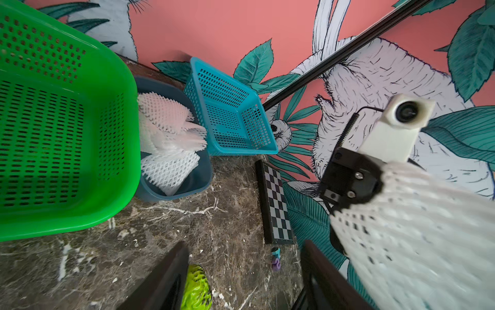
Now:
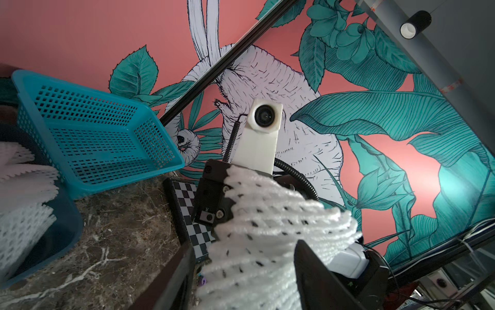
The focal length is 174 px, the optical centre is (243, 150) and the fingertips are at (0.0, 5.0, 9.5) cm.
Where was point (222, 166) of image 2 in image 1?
[352, 155]
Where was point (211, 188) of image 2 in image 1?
[340, 172]
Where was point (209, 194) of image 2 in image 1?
[337, 177]
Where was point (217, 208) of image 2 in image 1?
[347, 189]
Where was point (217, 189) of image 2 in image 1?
[346, 174]
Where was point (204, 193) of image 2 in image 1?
[332, 175]
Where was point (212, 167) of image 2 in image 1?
[342, 154]
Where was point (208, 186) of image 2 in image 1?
[337, 169]
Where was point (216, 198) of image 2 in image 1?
[344, 181]
